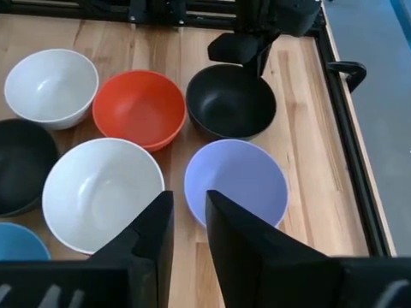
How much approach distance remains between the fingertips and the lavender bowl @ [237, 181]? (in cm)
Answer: 30.9 centimeters.
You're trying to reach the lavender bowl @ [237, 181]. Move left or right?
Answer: Right.
